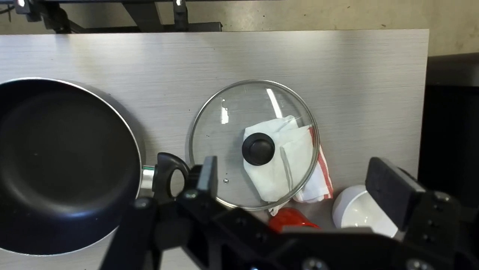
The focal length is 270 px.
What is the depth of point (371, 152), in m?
0.587
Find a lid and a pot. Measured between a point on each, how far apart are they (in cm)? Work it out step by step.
Lid: pixel (224, 139), depth ≈ 51.8 cm
Pot: pixel (67, 150), depth ≈ 46.8 cm
Difference in the image plane ≈ 26.5 cm
Depth difference = 51.8 − 46.8 = 5.0 cm
Straight-line distance = √(difference in the image plane² + depth difference²) = √(26.5² + 5.0²) = 27.0 cm
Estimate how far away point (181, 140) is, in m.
0.503
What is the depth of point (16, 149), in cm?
45.0
